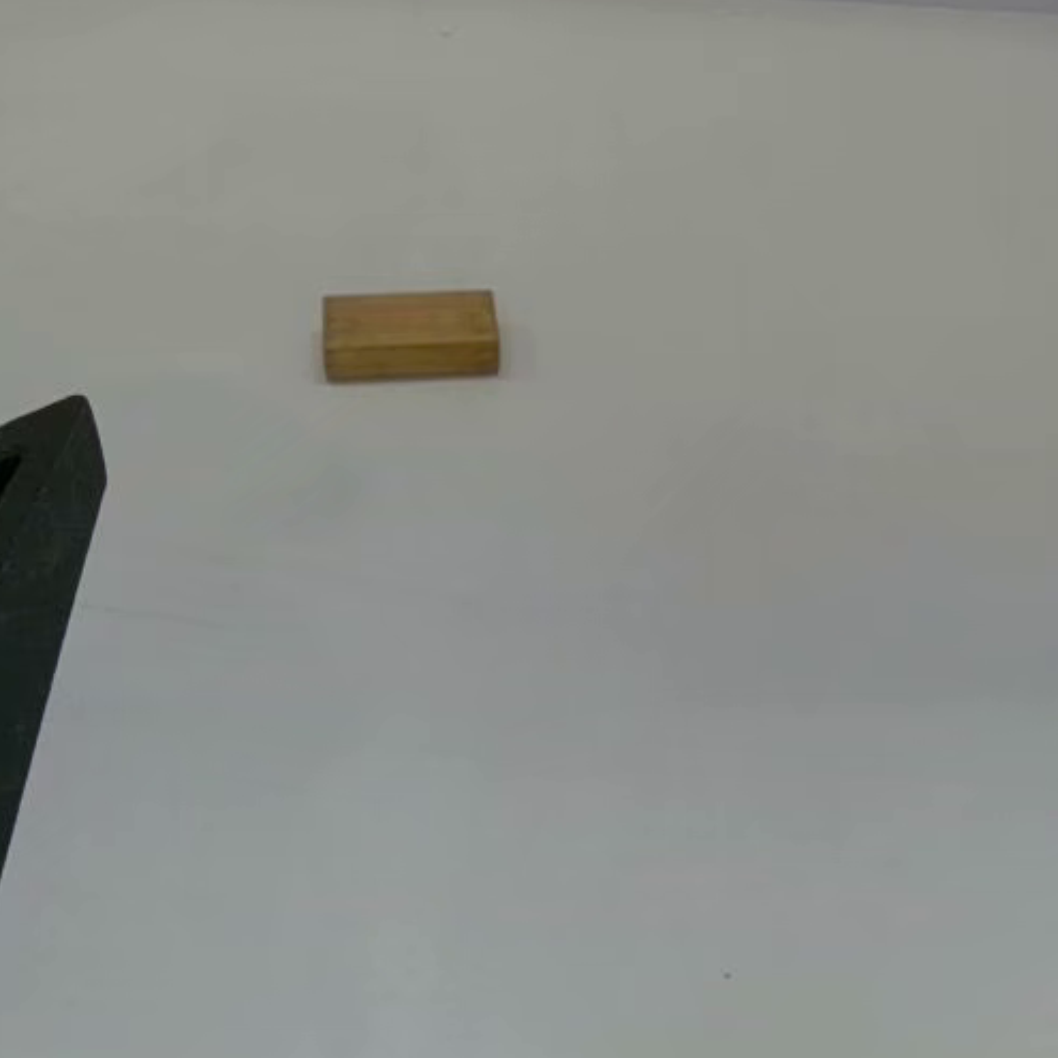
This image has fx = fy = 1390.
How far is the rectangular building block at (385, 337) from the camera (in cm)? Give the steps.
Actual size: about 5.8 cm
Edges: (322, 341), (499, 332)
Apparent size = sqrt((499 - 322)^2 + (341 - 332)^2) = 177 px
Depth = focal length * actual size / apparent size = 1390 * 5.8 / 177 = 45.5 cm
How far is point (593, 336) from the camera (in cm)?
47.2
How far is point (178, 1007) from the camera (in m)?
0.30
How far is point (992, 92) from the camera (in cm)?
59.9
